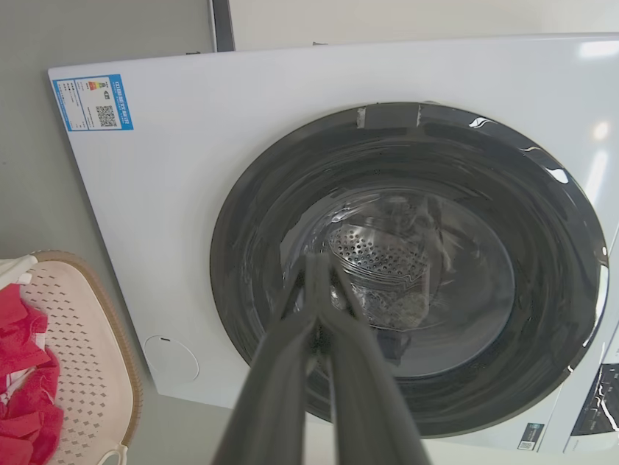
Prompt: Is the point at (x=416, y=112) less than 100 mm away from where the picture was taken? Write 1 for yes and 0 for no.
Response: 0

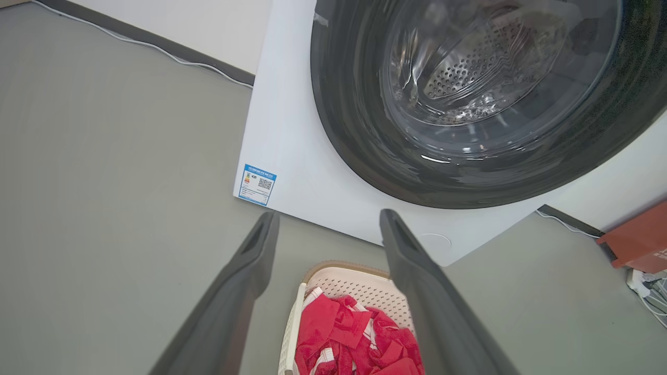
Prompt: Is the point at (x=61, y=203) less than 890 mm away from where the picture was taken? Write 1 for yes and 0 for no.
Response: 1

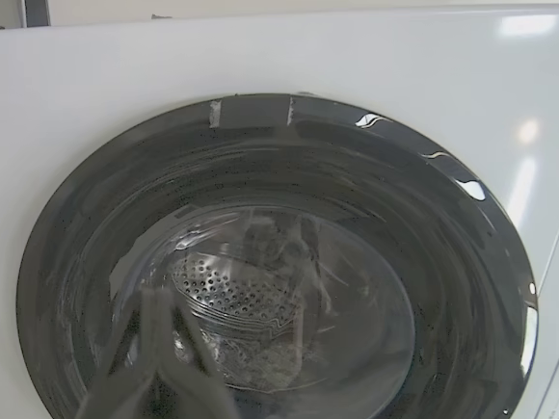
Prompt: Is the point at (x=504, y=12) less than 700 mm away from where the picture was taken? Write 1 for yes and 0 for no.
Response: 1

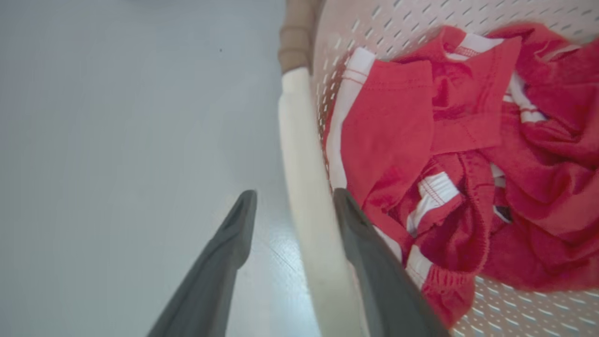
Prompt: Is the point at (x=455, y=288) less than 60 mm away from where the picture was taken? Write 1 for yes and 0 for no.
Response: 0

